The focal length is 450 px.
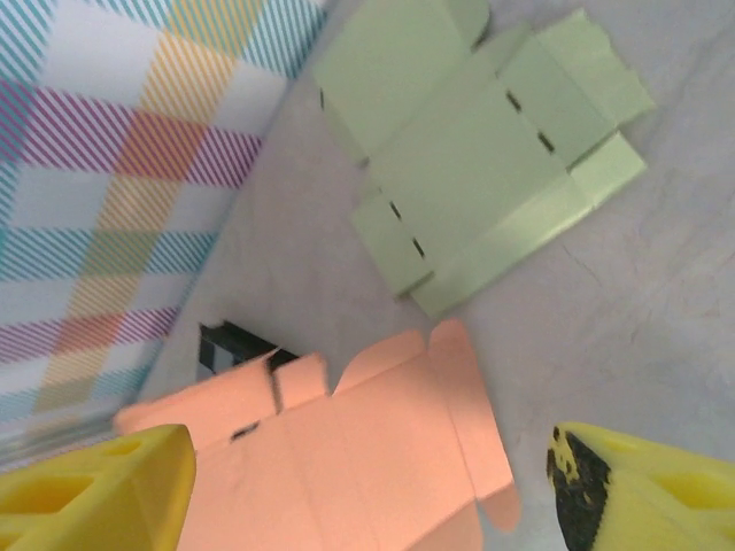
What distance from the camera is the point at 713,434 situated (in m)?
0.320

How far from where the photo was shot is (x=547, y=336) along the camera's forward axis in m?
0.388

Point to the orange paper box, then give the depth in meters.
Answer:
(345, 459), 0.344 meters

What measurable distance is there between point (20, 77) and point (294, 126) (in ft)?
0.900

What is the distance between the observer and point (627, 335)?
0.350 m

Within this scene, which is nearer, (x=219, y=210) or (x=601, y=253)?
(x=601, y=253)

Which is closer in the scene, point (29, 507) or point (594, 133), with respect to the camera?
point (29, 507)

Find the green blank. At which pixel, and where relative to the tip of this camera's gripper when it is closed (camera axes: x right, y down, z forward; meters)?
(471, 161), offset (0.094, -0.137, 0.302)

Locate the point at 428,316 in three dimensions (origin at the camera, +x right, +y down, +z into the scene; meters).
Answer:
(0.068, 0.040, 0.460)

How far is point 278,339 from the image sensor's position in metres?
0.606

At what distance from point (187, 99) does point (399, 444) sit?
42.5cm

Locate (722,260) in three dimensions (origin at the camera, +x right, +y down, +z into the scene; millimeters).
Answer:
(251, -12, 311)

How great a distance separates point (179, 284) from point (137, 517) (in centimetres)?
71.3

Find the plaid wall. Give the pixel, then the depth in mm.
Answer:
[115,172], 516 mm

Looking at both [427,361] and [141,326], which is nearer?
[427,361]

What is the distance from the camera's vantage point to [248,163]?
62.4 centimetres

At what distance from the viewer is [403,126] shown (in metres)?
0.445

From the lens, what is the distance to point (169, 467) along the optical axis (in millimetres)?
83

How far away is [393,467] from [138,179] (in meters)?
0.439

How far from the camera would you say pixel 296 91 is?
55.5 cm
